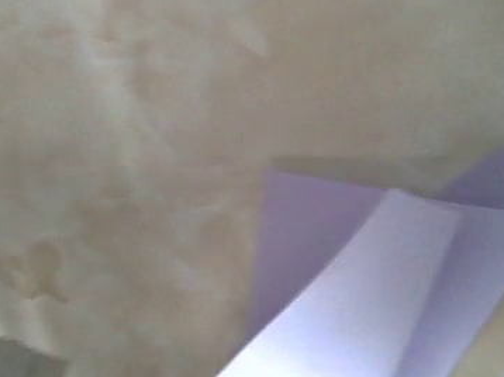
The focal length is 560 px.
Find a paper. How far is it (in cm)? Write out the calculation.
Location: (366, 327)
Edge pixels: (259, 239), (488, 318)
Span in pixels = sqrt((488 - 259)^2 + (318 - 239)^2) = 242 px
Real span: about 6.7 cm
Depth = focal length * real span / span in pixels = 560 * 6.7 / 242 = 15.5 cm
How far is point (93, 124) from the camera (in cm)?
22.1
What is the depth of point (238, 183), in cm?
17.7
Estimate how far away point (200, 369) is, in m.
0.19
